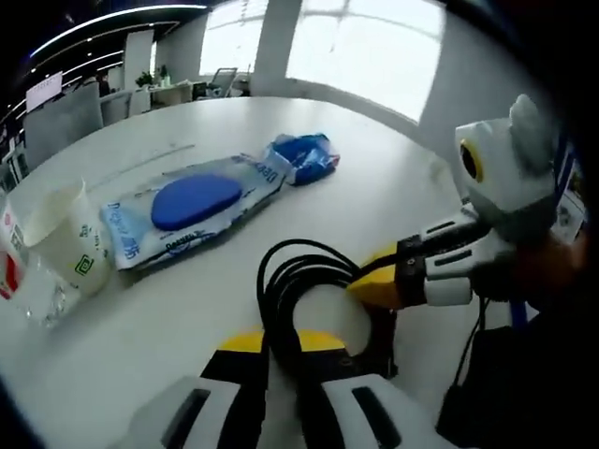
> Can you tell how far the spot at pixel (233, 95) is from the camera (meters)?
I'd estimate 1.861 m.
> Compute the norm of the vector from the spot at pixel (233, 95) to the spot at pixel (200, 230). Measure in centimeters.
Looks like 246.1 cm.
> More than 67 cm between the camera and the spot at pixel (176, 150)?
nope
